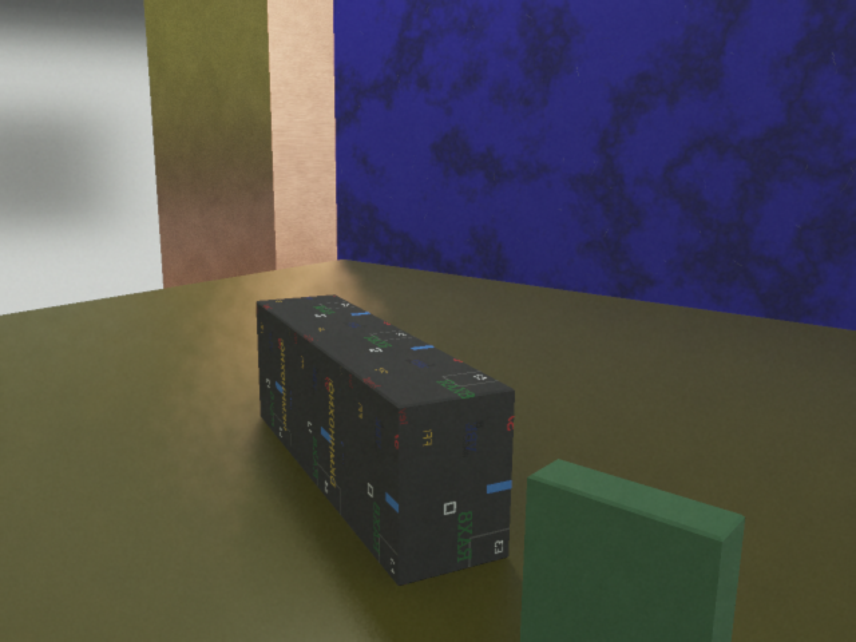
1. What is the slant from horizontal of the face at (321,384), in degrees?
90 degrees
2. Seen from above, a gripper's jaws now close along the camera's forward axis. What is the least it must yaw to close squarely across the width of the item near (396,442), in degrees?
64 degrees
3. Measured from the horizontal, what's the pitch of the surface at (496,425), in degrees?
90 degrees
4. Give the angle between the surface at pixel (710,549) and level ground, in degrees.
90 degrees
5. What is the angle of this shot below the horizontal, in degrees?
13 degrees
